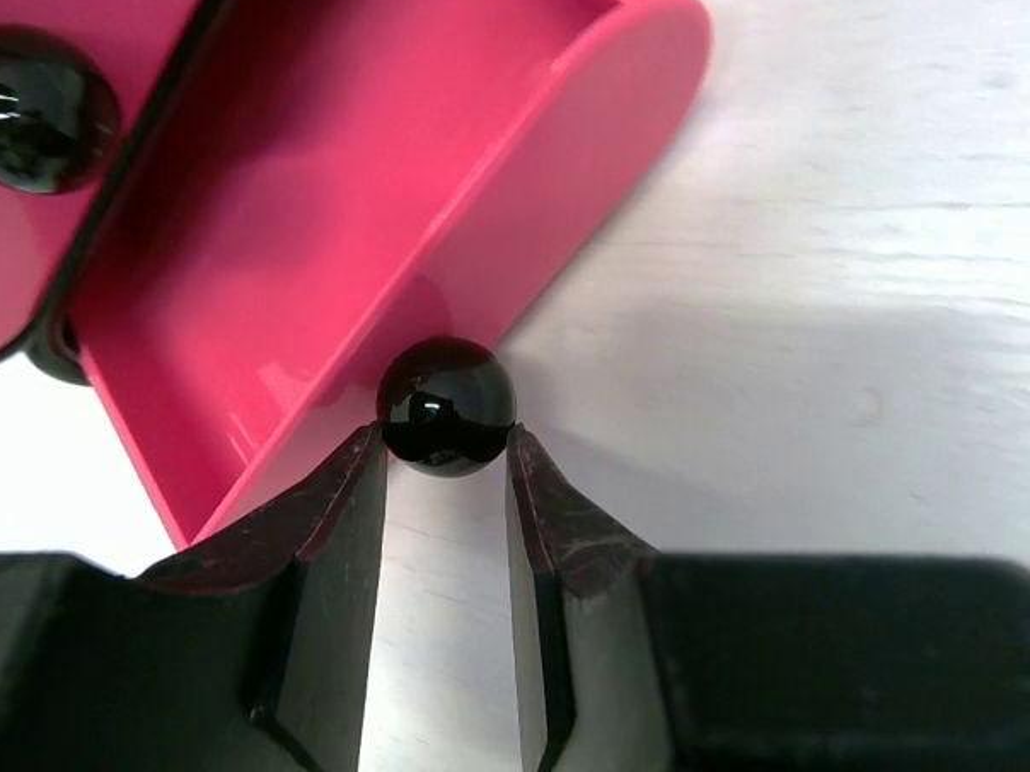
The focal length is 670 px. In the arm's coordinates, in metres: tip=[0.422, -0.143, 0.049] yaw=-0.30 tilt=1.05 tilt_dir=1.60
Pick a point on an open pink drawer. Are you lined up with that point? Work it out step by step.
Open pink drawer: at (331, 178)
Spot straight below the gripper: (447, 444)
Offset right in the picture ~ -0.053 m
Offset up in the picture ~ 0.078 m
Picture right, in the arm's axes = (cos(yaw), sin(yaw)) = (cos(-0.30), sin(-0.30)) = (0.955, -0.296)
Picture up, in the arm's axes = (-sin(yaw), cos(yaw)) = (0.296, 0.955)
Move = offset right * picture right + offset up * picture up = -0.053 * (0.955, -0.296) + 0.078 * (0.296, 0.955) = (-0.028, 0.090) m
Goal = tip + move = (0.422, -0.143) + (-0.028, 0.090) = (0.394, -0.053) m
Length of the move = sqrt((-0.028)**2 + 0.090**2) = 0.094 m
Lined up (within 0.02 m)? 0.094 >= 0.02, so no
